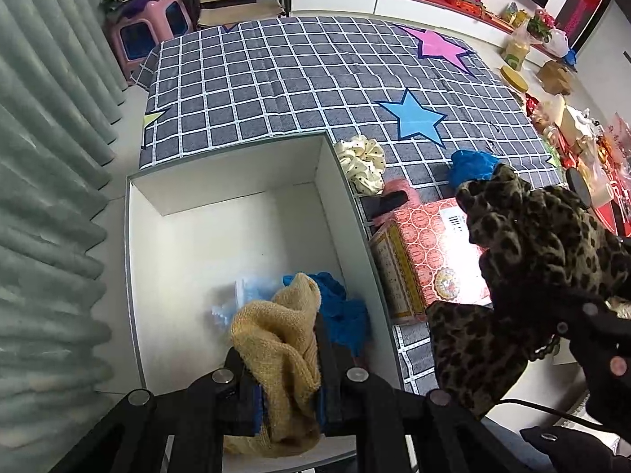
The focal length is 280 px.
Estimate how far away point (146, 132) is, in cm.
36.1
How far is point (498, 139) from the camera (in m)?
0.384
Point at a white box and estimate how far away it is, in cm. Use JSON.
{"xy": [268, 207], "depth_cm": 32.7}
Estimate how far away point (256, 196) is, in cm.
33.0
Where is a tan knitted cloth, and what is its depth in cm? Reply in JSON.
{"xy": [273, 335], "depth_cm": 9.0}
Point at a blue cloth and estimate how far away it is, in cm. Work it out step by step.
Position in the image: (345, 316)
Edges: (333, 277), (357, 356)
Size in the image = sqrt((357 - 333)^2 + (356 - 277)^2) = 83 px
Actual size ≈ 7.4 cm
Depth = focal length * actual size / size in the image = 280 * 7.4 / 83 = 25.0 cm
